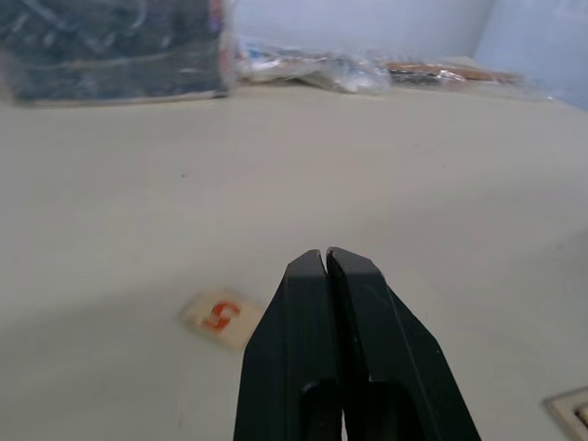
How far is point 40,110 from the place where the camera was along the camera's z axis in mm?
365

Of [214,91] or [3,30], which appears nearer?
[3,30]

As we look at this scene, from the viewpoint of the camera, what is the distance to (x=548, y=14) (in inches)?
35.66

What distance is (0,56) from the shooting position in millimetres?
338

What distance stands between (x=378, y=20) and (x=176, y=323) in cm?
84.9

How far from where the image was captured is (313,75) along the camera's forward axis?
532 millimetres

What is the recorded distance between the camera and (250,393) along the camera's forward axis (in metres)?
0.059

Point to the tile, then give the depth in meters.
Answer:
(219,316), 0.206 meters

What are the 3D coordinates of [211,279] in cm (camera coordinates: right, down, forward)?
(-4.9, 3.4, 22.7)

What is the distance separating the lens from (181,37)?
0.393m

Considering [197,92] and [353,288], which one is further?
[197,92]

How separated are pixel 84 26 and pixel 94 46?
1.9 cm

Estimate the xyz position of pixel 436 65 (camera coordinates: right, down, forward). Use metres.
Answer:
(0.238, -0.261, 0.652)

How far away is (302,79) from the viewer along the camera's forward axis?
0.534m

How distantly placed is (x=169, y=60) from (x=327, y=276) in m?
0.389

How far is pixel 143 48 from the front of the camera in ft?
1.243

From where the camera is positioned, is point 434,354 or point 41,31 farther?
point 41,31

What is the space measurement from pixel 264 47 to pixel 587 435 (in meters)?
0.503
